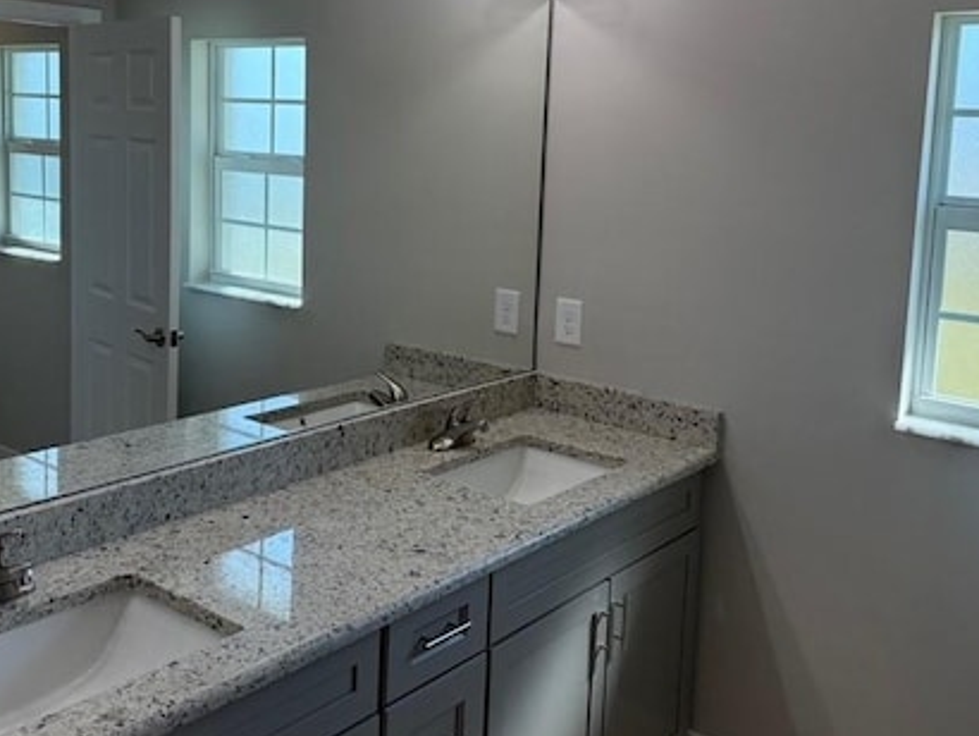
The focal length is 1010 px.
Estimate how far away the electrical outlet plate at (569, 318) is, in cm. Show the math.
Edges: (569, 297), (566, 346)
True size ≈ 14.0 cm
Size in pixels = √((569 − 566)² + (346 − 297)²) = 49 px
Distance = focal length × true size ÷ size in pixels = 1010 × 14.0 ÷ 49 = 288.6 cm
